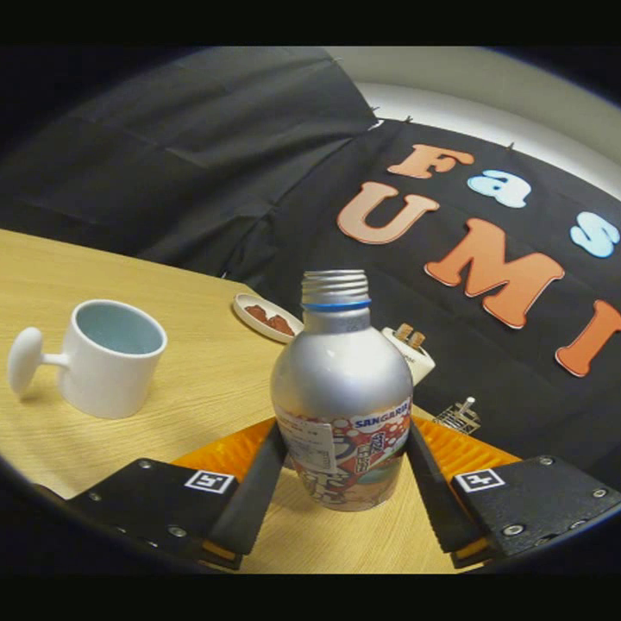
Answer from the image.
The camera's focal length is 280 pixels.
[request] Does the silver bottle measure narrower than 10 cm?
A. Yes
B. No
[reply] A
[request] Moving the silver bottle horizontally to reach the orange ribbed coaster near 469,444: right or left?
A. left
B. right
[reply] B
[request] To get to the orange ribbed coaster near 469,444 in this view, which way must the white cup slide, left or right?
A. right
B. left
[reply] A
